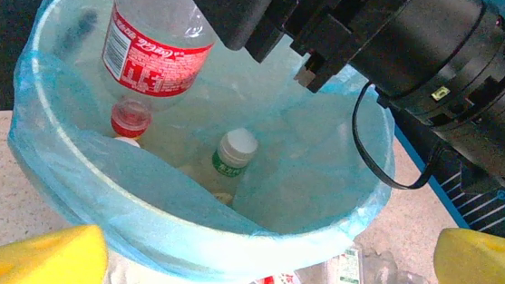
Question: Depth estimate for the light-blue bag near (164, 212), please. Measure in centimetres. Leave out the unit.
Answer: 16.7

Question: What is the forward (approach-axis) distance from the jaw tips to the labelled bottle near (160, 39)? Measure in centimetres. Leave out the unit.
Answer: 12.1

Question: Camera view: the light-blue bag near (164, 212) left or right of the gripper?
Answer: left

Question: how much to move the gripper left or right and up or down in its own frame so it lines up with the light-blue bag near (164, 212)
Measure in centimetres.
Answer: left 5.0 / down 4.4

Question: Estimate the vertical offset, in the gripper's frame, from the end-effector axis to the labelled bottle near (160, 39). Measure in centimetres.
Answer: up 2.3

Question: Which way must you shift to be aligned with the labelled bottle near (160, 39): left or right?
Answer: left

